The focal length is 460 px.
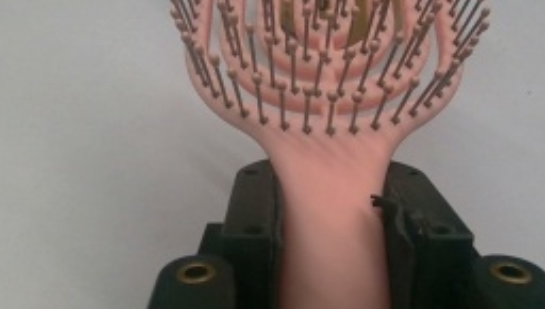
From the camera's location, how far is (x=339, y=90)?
3.74 inches

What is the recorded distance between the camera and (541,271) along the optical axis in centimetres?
6.8

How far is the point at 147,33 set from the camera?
0.244 metres

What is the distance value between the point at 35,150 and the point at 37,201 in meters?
0.026

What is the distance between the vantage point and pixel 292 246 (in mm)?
87

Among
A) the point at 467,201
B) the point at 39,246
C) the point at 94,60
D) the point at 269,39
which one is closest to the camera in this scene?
the point at 269,39

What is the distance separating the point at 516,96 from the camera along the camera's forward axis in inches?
9.57

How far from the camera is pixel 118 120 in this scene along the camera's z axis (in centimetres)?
19.8

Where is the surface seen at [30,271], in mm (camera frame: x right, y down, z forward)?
(-77, 37, 148)

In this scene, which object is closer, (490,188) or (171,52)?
(490,188)

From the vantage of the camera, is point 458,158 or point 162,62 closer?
point 458,158

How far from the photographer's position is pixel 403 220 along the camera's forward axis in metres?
0.081

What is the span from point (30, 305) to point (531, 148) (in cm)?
21.6

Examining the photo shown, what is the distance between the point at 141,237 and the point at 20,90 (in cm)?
9.5

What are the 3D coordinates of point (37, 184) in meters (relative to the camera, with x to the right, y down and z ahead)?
(-0.086, 0.011, 0.171)

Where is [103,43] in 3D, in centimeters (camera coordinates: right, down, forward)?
(-8.3, -5.5, 23.3)

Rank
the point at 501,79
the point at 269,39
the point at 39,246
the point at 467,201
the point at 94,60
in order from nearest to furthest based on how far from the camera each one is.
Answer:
the point at 269,39 → the point at 39,246 → the point at 467,201 → the point at 94,60 → the point at 501,79

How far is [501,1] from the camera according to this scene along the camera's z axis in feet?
1.048

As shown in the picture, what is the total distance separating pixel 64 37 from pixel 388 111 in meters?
0.193

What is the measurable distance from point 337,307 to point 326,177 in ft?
0.083

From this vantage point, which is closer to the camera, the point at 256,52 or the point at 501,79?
the point at 256,52

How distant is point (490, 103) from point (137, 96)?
17.5 centimetres

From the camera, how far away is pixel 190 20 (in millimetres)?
110
